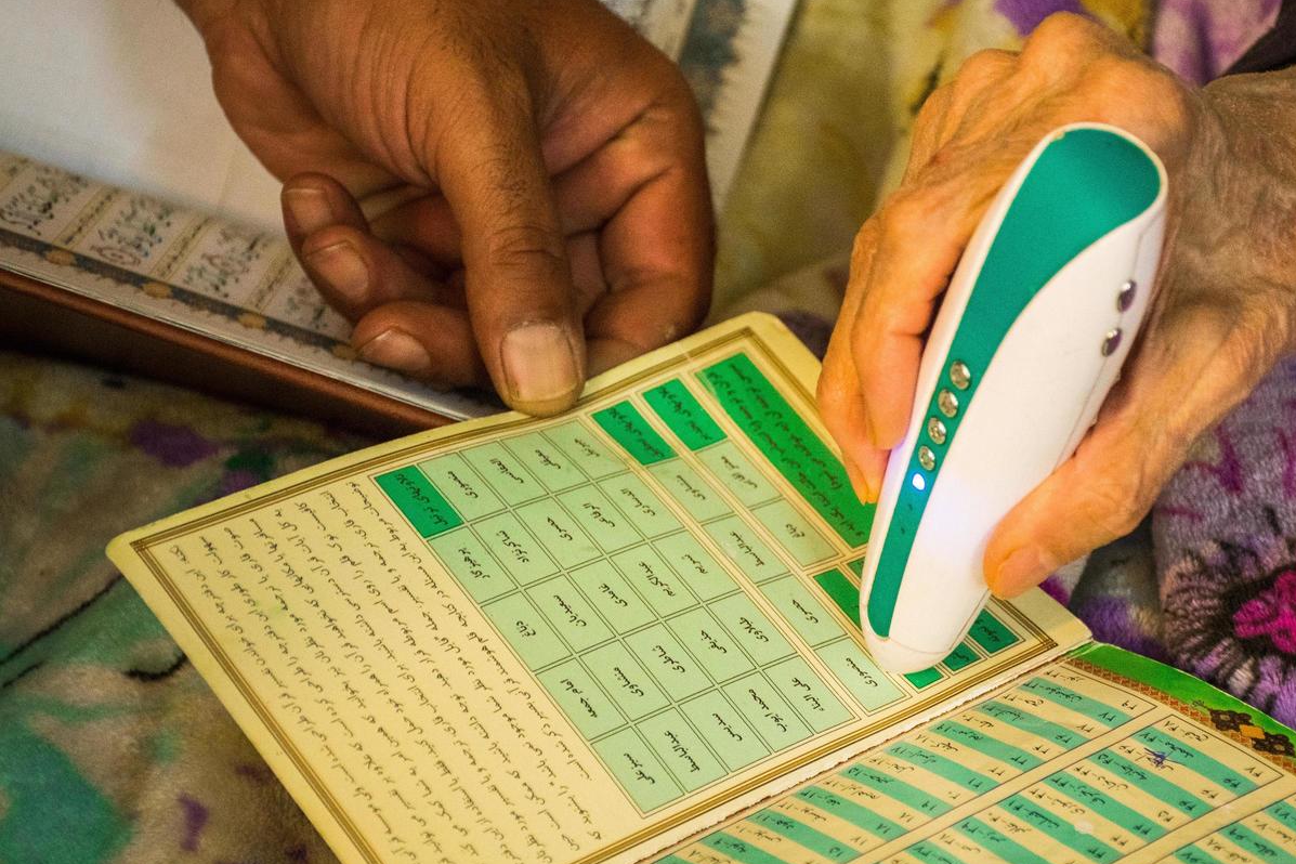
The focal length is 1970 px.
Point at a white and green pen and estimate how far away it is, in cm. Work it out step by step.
Position in the image: (1009, 377)
Endpoints: (880, 663), (1124, 133)
Size in the image = sqrt((1124 - 880)^2 + (663 - 133)^2) = 583 px
Physical size: about 13.5 cm
Depth = focal length * physical size / size in the image = 1970 * 13.5 / 583 = 45.6 cm
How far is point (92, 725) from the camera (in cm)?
50.9
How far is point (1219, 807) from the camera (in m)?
0.49
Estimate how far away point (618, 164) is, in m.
0.66
